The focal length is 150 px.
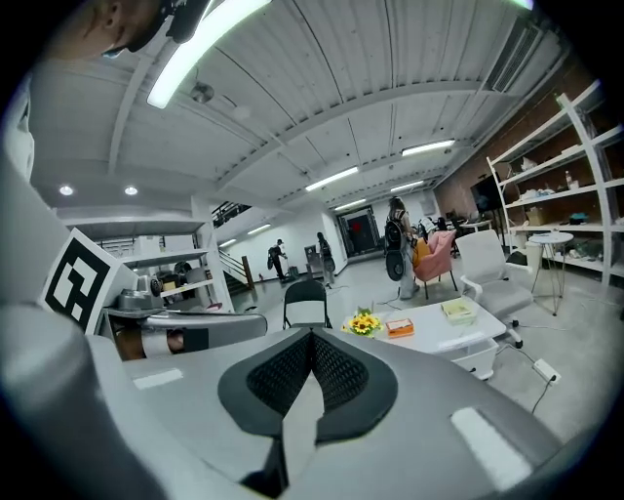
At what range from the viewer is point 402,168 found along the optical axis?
380.7cm

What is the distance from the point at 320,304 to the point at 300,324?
1.633 metres

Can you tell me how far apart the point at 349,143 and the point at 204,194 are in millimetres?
2930

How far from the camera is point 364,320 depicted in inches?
30.37

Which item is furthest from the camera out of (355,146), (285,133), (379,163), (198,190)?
(379,163)

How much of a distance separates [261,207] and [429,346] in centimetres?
416.2

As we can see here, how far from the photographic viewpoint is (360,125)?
6.459ft

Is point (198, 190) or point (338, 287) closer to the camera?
point (198, 190)

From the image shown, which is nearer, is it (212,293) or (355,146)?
(212,293)

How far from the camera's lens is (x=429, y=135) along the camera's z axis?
2.181 meters

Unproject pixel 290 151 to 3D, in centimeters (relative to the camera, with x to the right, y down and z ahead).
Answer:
(-39.7, -183.2, 235.7)

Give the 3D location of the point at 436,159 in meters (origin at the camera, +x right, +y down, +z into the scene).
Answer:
(3.856, -2.886, 3.296)

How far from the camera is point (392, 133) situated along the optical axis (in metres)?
2.195

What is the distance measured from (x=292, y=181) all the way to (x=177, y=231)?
272.0 cm

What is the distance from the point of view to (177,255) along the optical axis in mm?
1424

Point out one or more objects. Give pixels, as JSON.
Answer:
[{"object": "white ribbed ceiling", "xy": [322, 107]}]

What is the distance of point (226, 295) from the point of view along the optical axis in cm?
212.6

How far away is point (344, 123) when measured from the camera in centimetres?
189.8
